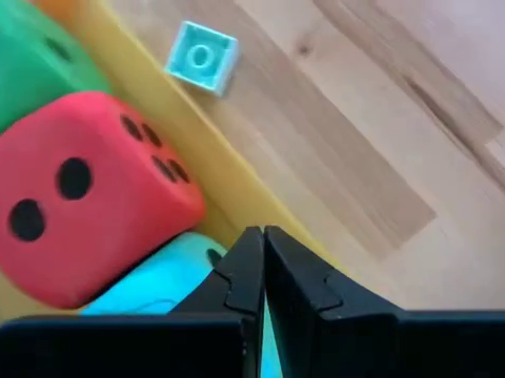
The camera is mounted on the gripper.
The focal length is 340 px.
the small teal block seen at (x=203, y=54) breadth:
3.5cm.
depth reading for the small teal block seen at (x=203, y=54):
19.7cm.
